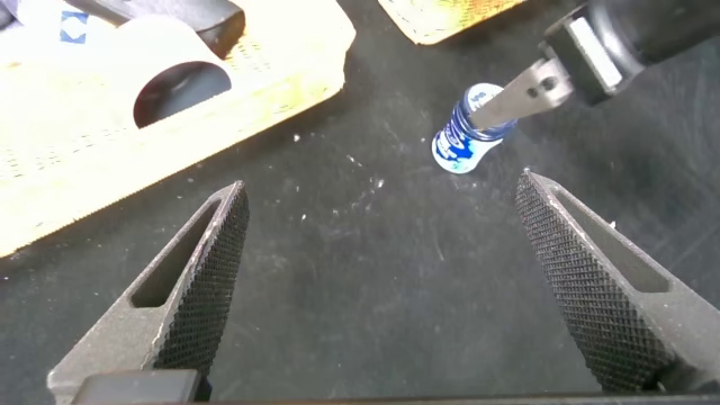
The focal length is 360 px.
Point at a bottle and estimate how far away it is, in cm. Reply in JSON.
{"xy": [464, 142], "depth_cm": 31.1}
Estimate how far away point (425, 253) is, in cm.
32.5
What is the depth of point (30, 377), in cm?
25.4
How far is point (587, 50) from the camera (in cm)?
19.3
